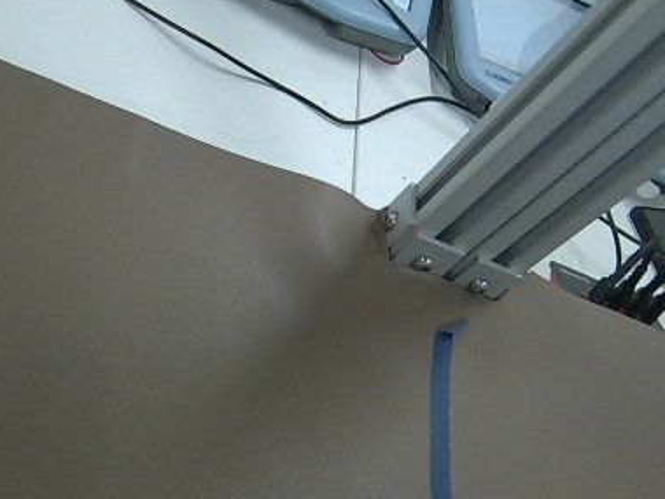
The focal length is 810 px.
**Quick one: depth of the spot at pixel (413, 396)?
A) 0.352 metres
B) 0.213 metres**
A

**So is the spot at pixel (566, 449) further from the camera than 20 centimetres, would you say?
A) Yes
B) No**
A

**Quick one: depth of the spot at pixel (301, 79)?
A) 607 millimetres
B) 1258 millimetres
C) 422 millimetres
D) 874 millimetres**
A

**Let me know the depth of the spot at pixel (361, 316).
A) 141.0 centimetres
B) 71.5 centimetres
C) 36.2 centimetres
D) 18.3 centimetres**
C

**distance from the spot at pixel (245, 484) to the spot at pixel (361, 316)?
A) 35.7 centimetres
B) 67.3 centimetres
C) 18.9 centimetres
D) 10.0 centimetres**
D

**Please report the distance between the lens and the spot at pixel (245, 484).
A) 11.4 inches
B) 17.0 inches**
A

